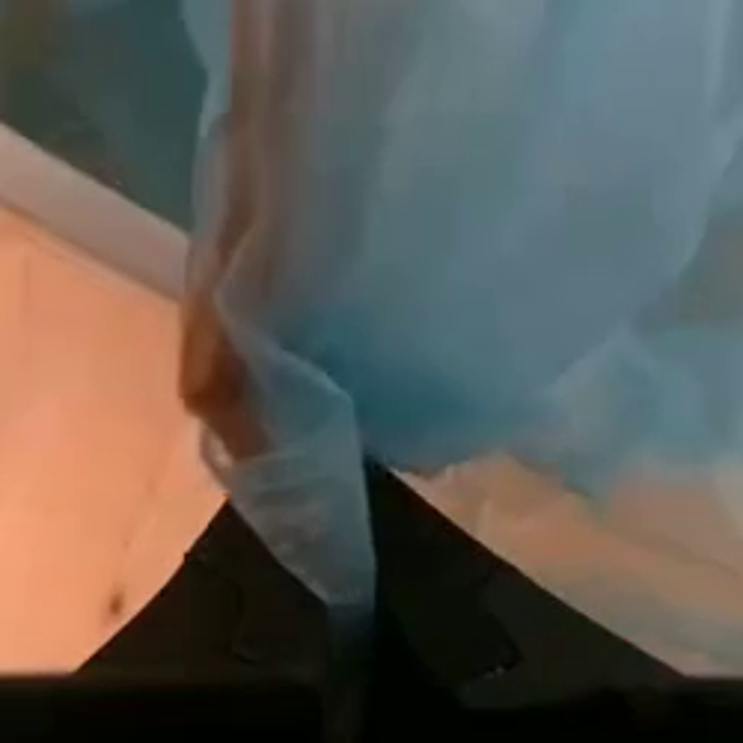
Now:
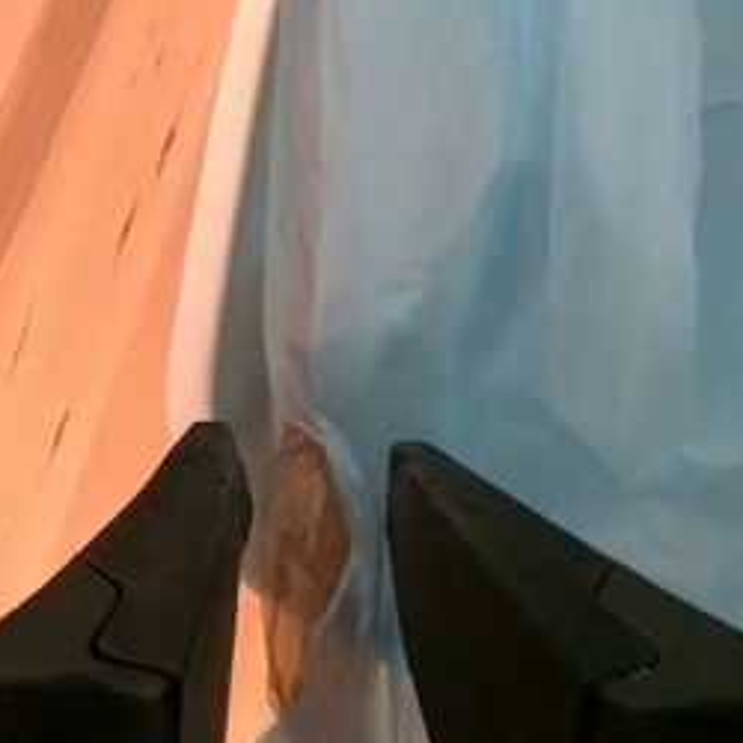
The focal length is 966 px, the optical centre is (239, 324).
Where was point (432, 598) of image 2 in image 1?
on the gripper
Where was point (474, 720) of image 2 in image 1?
on the gripper
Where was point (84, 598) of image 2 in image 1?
on the gripper
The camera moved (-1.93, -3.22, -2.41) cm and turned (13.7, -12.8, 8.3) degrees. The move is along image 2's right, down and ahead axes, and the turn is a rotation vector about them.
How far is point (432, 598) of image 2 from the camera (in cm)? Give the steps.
Match in image 1: it moves with the camera, so can't triangulate
Depth ≈ 8.9 cm
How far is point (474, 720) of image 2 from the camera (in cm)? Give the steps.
Match in image 1: it moves with the camera, so can't triangulate
Depth ≈ 8.0 cm
